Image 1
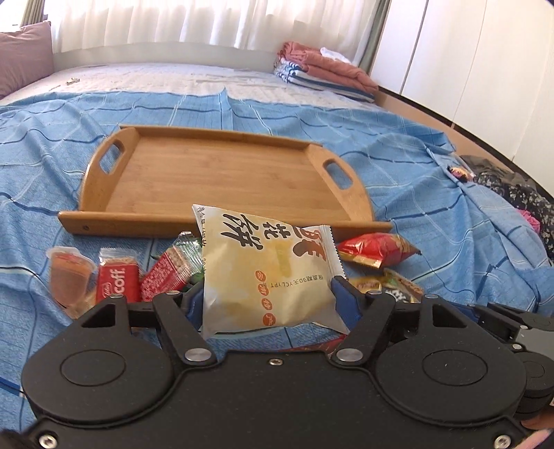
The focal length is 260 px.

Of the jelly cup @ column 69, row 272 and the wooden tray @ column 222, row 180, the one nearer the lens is the jelly cup.
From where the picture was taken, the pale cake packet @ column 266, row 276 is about 140 mm away.
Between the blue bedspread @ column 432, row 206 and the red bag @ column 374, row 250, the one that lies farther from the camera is the blue bedspread.
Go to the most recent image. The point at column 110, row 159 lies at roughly 303 mm from the camera.
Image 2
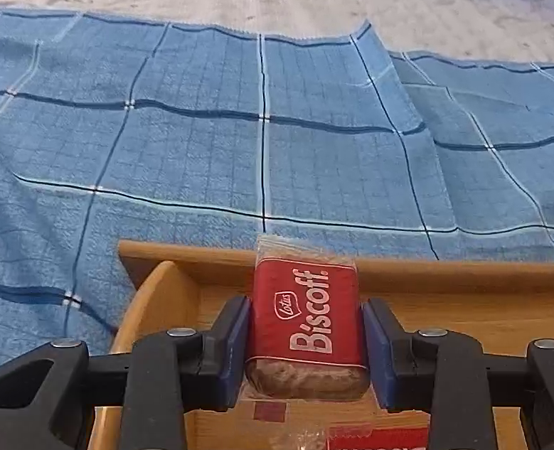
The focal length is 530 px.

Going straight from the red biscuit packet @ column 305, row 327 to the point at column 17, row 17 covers 560 mm.
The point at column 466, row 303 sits 288 mm from the camera.
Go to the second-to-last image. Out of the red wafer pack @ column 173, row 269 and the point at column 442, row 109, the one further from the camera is the point at column 442, row 109.
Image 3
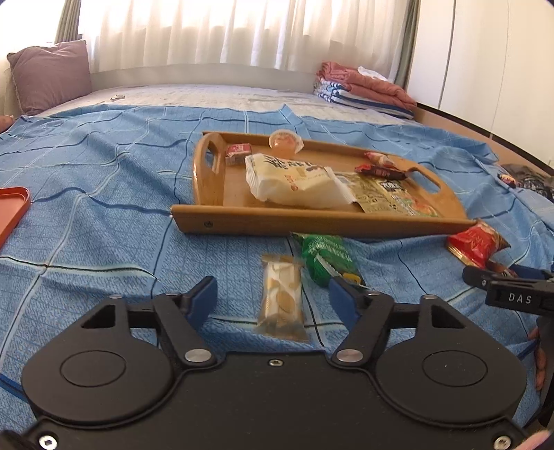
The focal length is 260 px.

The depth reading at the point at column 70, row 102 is 903 mm.
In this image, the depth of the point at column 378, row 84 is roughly 1254 mm.
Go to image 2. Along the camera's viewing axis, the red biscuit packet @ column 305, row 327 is 136 mm out.
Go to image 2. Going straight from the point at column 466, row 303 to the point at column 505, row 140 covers 230 mm.
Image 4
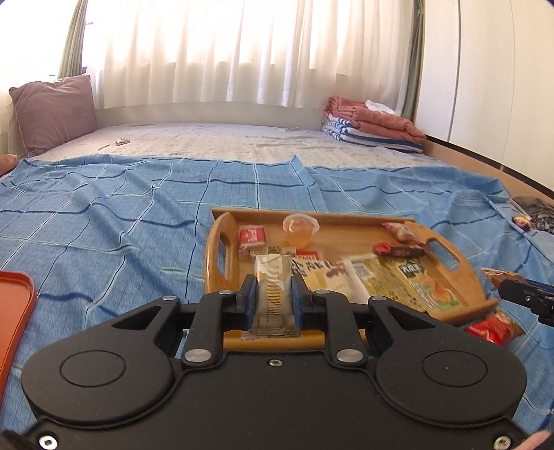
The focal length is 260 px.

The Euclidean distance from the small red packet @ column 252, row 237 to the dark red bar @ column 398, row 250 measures 210 mm.
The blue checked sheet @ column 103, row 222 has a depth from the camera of 327 mm.
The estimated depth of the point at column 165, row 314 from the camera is 80 mm.
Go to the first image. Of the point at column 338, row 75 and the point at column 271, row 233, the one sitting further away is the point at column 338, row 75.
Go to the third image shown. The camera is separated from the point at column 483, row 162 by 695 mm.
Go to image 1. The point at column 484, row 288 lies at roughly 251 mm from the camera.
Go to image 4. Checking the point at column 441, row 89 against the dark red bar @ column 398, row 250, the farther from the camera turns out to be the point at column 441, row 89.
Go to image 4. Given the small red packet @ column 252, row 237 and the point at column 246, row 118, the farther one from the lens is the point at column 246, row 118.
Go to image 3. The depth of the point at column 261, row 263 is 187 mm.
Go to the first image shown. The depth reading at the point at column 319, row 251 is 168 mm.
